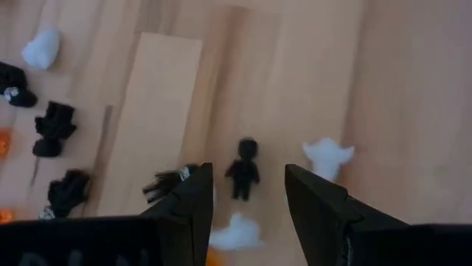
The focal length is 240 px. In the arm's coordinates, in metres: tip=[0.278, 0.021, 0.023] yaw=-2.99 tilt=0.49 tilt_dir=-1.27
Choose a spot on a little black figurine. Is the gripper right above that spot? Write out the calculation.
Little black figurine: pixel (243, 170)
Where the gripper would land: (259, 175)
Offset right in the image ~ -0.009 m
Offset up in the image ~ 0.002 m
Image right, in the arm's axes = (cos(yaw), sin(yaw)) = (cos(-2.99), sin(-2.99)) = (-0.989, -0.151)
Image up, in the arm's axes = (-sin(yaw), cos(yaw)) = (0.151, -0.989)
Move = offset right * image right + offset up * image up = -0.009 * (-0.989, -0.151) + 0.002 * (0.151, -0.989) = (0.009, -0.001) m
Target = tip + move = (0.278, 0.021) + (0.009, -0.001) = (0.287, 0.020) m
Distance to move = sqrt(0.009**2 + (-0.001)**2) = 0.009 m
Lined up (within 0.02 m)? 0.009 < 0.02, so yes
